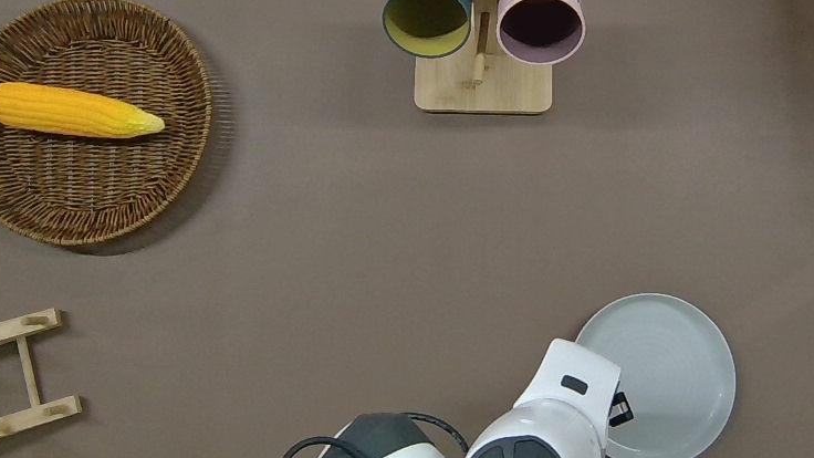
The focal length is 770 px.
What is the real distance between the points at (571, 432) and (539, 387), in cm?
9.1
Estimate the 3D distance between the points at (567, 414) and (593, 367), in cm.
5.2
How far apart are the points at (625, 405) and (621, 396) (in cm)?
0.9
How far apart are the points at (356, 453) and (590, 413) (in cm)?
18.8
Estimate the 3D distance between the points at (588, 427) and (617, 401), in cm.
14.3
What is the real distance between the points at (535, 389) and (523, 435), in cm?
13.0
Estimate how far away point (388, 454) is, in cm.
54.5
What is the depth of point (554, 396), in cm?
62.3
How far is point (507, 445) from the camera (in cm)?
49.2
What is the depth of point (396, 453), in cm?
54.9
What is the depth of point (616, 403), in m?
0.733
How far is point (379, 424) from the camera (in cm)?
55.9
